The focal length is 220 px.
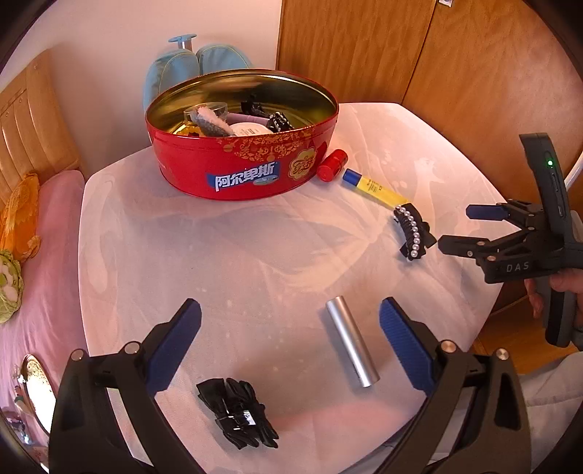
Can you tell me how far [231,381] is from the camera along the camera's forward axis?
13.9 centimetres

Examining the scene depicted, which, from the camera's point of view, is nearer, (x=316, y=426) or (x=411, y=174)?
(x=316, y=426)

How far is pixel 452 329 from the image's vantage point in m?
0.187

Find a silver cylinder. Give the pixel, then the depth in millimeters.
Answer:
(352,346), 165 millimeters

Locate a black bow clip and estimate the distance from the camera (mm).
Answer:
(236,411), 122 mm

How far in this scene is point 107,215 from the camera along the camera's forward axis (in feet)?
0.734

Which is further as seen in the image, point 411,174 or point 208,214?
point 411,174

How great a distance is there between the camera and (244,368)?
0.526ft

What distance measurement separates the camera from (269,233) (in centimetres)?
23.3

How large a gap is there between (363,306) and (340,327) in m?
0.039

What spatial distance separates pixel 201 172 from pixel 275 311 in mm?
158

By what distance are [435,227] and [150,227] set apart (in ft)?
1.206

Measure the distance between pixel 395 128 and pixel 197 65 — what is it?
2.017 feet

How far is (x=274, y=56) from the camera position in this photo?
0.872 metres

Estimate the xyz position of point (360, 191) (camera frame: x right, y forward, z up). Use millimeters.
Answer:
(94, 283, 63)

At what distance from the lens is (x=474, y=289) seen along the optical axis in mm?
217

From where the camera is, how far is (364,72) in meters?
0.563

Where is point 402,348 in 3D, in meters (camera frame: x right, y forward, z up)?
(0.050, 0.082, -0.049)

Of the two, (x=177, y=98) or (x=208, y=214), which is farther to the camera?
(x=177, y=98)
